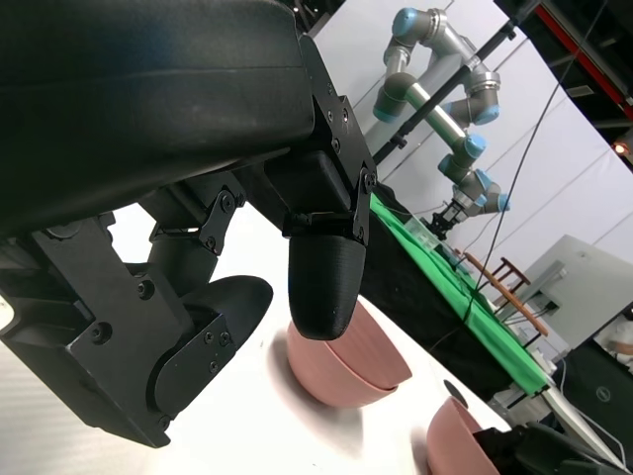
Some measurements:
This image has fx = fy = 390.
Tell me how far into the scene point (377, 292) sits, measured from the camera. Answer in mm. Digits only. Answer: 1057
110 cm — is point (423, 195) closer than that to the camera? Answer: no
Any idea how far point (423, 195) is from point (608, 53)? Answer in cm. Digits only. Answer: 287.0
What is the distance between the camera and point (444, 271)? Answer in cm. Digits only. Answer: 112.4
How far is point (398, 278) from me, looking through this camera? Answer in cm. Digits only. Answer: 104.5
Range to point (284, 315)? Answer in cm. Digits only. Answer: 43.3
